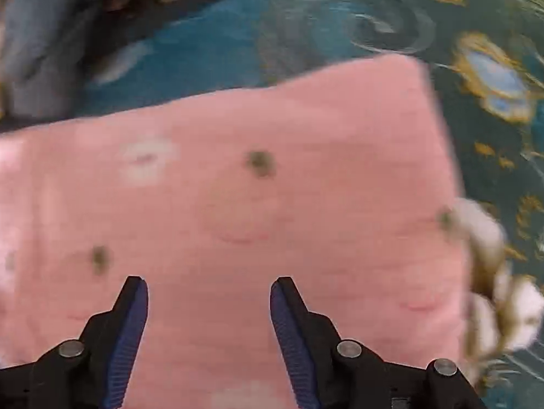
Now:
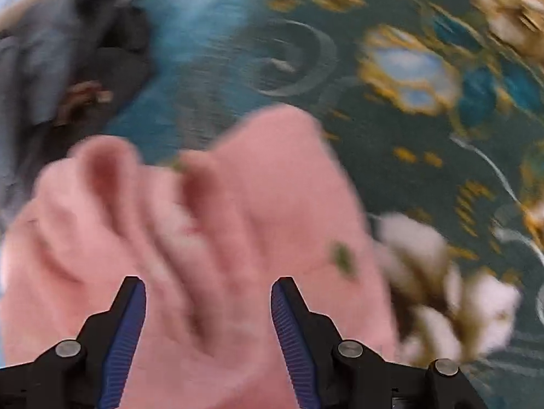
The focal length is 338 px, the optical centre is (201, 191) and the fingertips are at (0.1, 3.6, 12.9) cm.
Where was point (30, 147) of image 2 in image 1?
[78, 22]
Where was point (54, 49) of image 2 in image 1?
out of view
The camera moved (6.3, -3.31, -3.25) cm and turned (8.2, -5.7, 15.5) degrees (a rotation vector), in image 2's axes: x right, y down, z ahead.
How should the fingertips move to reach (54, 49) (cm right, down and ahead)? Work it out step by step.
Same point in image 1: out of view, so can't triangulate
Estimated depth ≈ 28.0 cm
Right of the camera ≈ -14.1 cm
Down from the camera ≈ -13.5 cm
From the fingertips = (right, down, depth) - fingertips = (-14.1, -13.5, 28.0) - (0.1, 3.6, 12.9) = (-14.2, -17.1, 15.1) cm
Between the fingers? no
